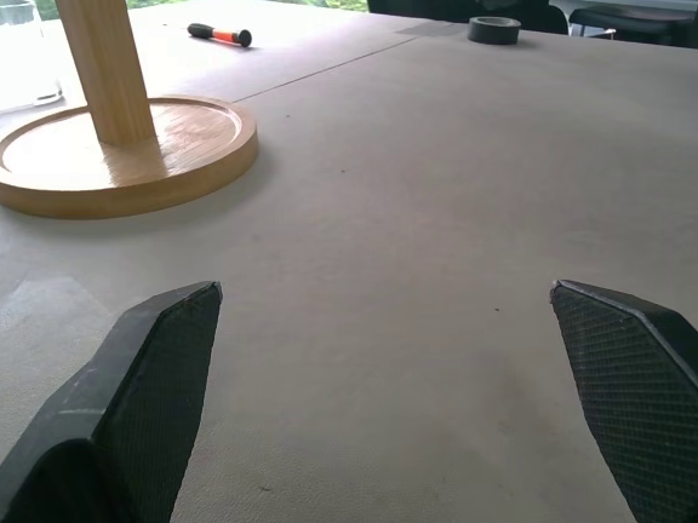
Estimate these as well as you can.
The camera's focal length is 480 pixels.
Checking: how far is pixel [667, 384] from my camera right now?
66 millimetres.
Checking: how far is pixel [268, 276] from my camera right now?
165 millimetres.
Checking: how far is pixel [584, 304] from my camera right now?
91 millimetres.
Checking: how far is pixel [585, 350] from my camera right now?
90 millimetres.
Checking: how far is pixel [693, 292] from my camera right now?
158 millimetres.
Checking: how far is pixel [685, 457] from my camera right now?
63 millimetres.
